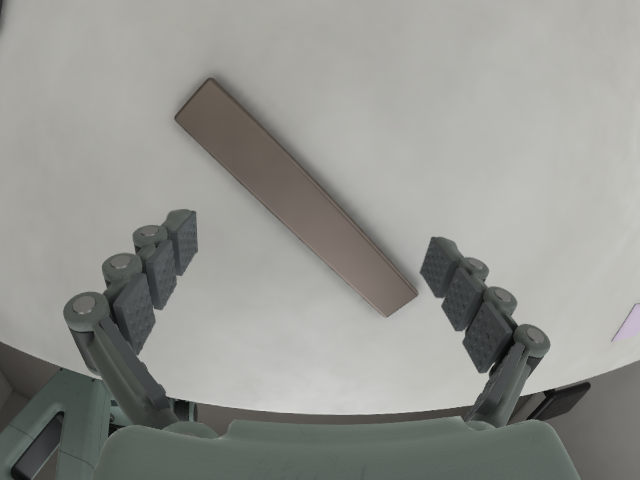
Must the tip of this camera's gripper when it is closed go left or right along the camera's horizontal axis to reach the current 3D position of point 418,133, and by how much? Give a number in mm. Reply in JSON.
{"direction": "right", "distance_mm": 67}

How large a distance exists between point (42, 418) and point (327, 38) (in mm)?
775

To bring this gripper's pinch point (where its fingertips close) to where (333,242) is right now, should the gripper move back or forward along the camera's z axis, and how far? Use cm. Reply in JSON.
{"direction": "forward", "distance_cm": 6.2}

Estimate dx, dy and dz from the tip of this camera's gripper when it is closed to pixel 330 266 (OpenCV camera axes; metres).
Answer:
(0.010, 0.017, 0.071)

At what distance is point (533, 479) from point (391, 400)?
1.085 feet

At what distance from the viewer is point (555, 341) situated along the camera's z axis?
0.308 metres

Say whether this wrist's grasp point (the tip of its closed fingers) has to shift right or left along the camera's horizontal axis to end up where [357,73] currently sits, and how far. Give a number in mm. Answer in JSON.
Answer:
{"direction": "right", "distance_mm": 25}

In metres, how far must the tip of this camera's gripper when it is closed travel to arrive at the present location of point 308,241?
0.060

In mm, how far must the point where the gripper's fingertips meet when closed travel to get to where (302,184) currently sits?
56

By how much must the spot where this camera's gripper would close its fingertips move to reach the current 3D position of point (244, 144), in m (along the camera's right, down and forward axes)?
(-0.043, -0.059, 0.027)

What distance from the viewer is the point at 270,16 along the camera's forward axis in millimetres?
148

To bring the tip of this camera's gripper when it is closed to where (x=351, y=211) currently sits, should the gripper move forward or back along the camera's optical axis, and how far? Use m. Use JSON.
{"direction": "forward", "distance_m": 0.060}

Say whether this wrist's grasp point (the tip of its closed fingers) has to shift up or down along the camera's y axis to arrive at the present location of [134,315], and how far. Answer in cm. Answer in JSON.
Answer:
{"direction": "down", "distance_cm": 2.2}

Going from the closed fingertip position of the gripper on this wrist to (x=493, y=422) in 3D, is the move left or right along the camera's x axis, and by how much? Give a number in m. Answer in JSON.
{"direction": "right", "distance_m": 0.048}

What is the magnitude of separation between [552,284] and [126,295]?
35.2cm

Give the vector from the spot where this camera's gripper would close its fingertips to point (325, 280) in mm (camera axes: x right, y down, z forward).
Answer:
(7, 29, 86)

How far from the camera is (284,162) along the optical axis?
18.4cm

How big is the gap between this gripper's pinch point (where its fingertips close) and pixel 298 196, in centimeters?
5.5

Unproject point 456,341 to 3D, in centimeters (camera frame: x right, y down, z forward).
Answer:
(13.8, 10.3, 28.1)

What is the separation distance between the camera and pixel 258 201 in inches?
7.99
